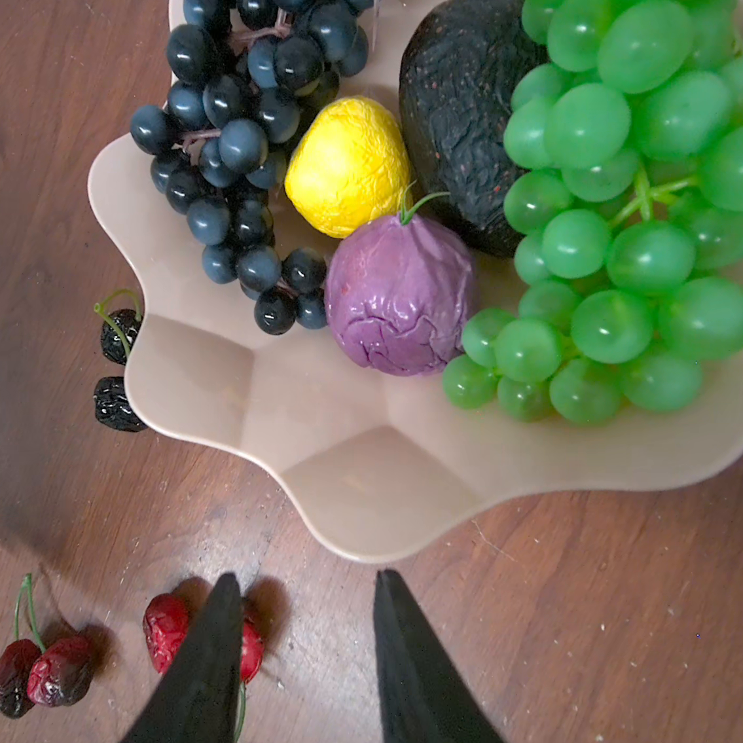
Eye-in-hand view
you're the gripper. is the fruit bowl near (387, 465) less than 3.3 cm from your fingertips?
Nope.
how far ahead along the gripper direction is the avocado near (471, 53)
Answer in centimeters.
About 11.2 cm.
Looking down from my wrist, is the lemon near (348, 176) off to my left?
Nope.
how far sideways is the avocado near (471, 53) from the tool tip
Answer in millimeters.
56 mm to the right.
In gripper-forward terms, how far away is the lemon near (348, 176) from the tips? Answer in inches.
About 4.7 in.
